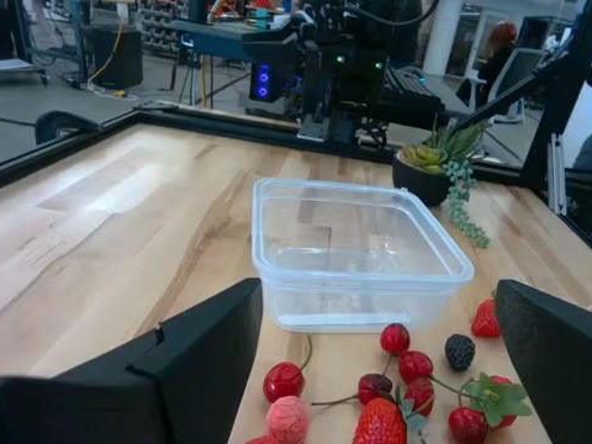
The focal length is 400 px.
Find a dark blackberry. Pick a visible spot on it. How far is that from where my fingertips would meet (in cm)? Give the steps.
Where the fingertips would meet: at (382, 295), depth ≈ 11.0 cm
Dark blackberry: at (460, 347), depth ≈ 30.4 cm
Ahead = object depth - fingertip depth = 30.4 - 11.0 = 19.4 cm
Right of the fingertips ≈ 7.8 cm
Down from the fingertips ≈ 7.3 cm
Straight-line distance = sqrt(ahead^2 + right^2 + down^2) = sqrt(19.4^2 + 7.8^2 + 7.3^2) = 22.1 cm
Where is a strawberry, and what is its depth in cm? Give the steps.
Position in the image: (485, 327)
Edges: (485, 301), (485, 336)
Size in pixels = 336 - 301 = 35 px
Real size ≈ 3.1 cm
Distance from the camera = focal length * real size / size in pixels = 400 * 3.1 / 35 = 35.4 cm
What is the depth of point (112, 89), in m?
3.42
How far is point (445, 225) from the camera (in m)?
0.55
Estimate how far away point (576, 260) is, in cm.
51.3
